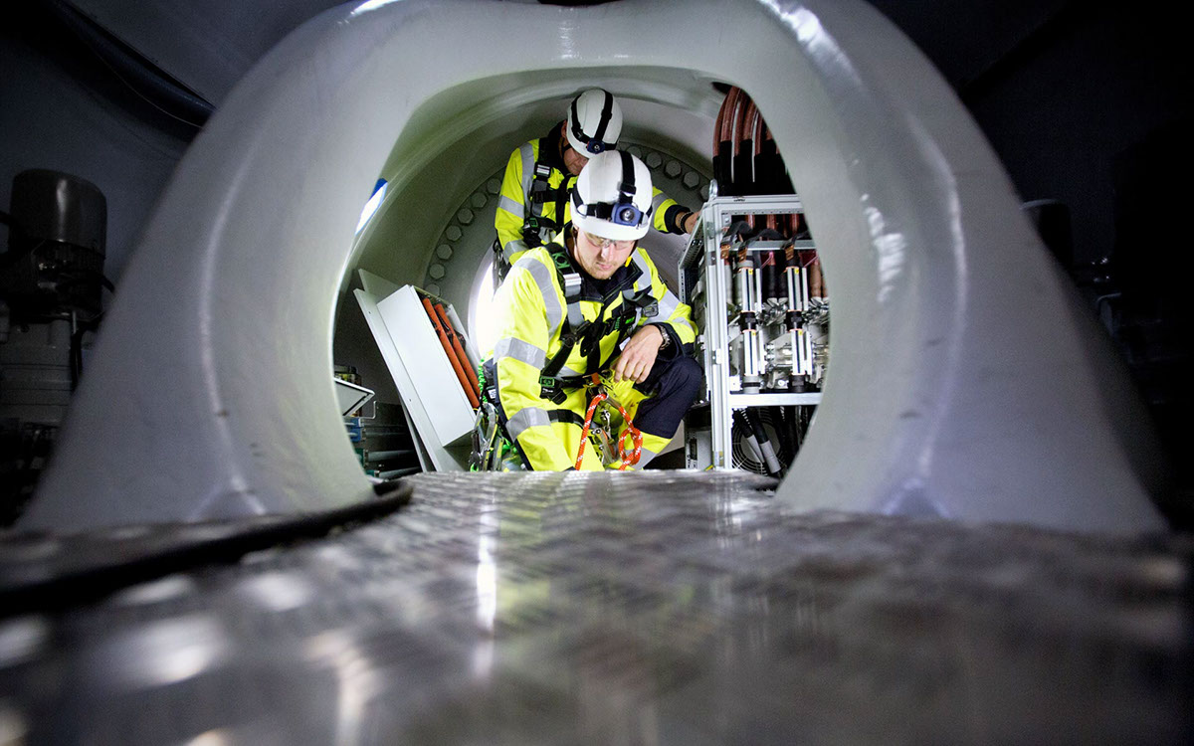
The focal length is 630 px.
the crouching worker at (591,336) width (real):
0.62 metres
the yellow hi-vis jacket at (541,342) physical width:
0.61 metres
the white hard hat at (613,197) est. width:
0.23 metres
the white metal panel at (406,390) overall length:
0.70 metres
